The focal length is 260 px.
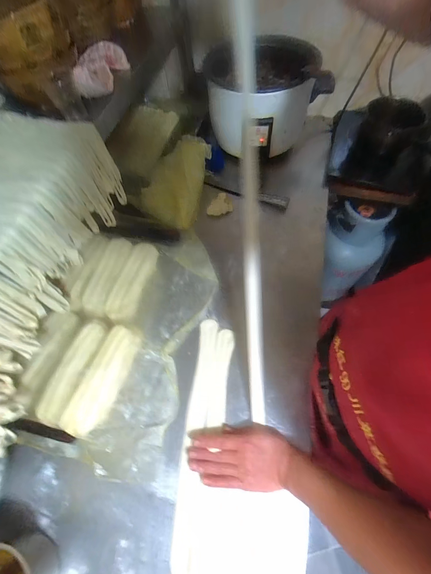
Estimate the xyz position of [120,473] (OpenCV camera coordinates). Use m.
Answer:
(-0.177, 0.346, 0.479)

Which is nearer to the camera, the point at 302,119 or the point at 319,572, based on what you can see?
the point at 302,119

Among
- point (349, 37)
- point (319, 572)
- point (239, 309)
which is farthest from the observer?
point (319, 572)

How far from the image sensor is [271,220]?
0.739m

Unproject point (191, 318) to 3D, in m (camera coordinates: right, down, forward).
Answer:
(-0.058, 0.076, 0.624)

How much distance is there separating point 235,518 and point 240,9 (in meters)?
1.154

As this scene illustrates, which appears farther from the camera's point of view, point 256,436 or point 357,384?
point 256,436

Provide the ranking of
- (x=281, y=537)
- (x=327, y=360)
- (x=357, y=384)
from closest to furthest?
(x=357, y=384)
(x=327, y=360)
(x=281, y=537)

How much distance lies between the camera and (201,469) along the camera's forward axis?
1.534 feet

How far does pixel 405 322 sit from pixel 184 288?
0.495 m

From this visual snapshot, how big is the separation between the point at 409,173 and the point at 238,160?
1.768 ft

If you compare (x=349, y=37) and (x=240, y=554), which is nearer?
(x=240, y=554)

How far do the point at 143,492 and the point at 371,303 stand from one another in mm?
503

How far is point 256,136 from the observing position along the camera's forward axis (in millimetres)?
732

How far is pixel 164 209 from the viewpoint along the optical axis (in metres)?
0.757

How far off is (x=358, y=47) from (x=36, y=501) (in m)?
1.376

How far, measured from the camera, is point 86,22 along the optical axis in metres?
0.569

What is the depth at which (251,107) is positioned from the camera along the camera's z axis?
69.8 cm

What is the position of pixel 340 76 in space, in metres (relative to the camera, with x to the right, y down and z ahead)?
(0.413, -0.696, 0.850)

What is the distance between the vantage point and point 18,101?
49.9 cm

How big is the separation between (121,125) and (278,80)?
498 mm

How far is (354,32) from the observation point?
72.3cm

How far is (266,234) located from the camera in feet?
2.348
